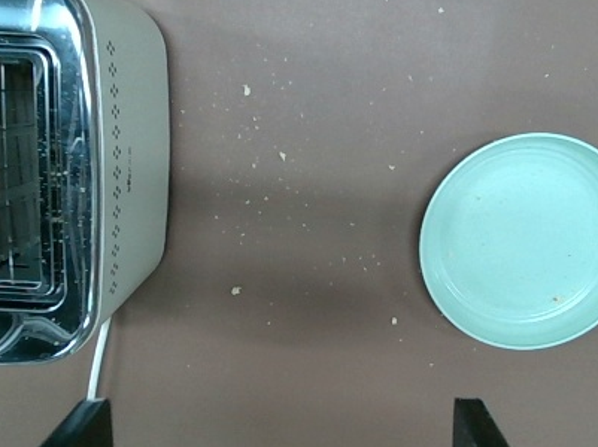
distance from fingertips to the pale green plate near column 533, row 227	0.414 m.
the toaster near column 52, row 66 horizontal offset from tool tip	Left by 0.143 m.
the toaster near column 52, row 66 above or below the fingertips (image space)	Above.
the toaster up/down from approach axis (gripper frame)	Up by 0.120 m.
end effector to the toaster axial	0.174 m.
